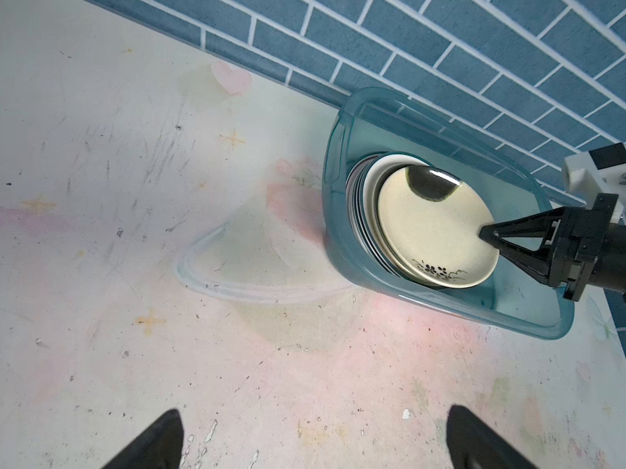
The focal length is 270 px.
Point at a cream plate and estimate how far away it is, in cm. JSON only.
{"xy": [429, 229], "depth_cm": 32.5}
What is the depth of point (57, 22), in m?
0.30
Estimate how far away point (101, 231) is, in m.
0.25
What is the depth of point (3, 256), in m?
0.22
